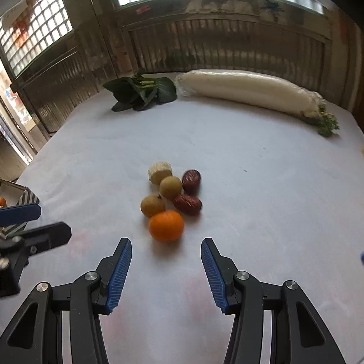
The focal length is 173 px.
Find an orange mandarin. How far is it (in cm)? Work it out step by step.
Pixel: (166, 225)
Edges: (148, 226), (184, 226)
Apparent size = 184 - 148 = 36 px
Real size ≈ 3.2 cm
Distance = focal length × real size / apparent size = 173 × 3.2 / 36 = 15.4 cm
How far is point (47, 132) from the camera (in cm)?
94.8
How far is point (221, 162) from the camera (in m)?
0.204
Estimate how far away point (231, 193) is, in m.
0.178
